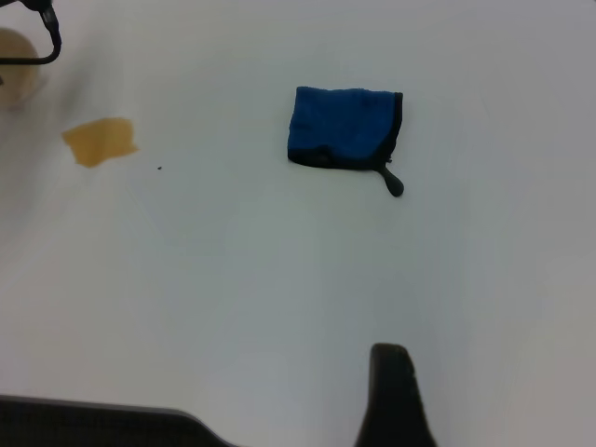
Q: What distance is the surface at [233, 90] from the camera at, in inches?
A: The camera is 25.7 inches from the surface at [233, 90].
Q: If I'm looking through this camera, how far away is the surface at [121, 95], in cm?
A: Roughly 65.0 centimetres.
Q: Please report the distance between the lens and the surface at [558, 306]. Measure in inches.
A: The depth is 20.1 inches.
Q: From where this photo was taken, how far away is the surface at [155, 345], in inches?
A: 19.4 inches, roughly.
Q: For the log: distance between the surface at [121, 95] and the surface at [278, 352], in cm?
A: Somewhere around 35.6 centimetres.
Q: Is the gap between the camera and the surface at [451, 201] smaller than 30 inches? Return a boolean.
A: true
